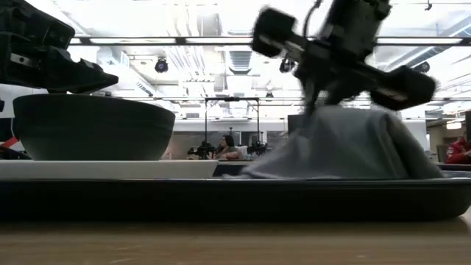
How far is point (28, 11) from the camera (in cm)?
38.3
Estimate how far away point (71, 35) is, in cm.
39.2
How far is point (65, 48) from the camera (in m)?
0.393
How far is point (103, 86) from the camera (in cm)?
38.1
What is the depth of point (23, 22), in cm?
37.8
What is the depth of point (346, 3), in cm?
23.9
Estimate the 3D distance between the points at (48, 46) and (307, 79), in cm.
38.4
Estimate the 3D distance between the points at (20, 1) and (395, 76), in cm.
53.3
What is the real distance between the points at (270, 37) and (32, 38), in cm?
34.4
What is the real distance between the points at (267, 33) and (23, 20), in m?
0.395
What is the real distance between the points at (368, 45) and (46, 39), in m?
0.430
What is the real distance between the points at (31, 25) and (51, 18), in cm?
3.0
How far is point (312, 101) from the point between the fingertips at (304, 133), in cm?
3.4
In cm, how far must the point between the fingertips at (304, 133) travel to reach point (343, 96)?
5.2
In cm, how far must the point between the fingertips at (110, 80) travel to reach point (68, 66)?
5.6
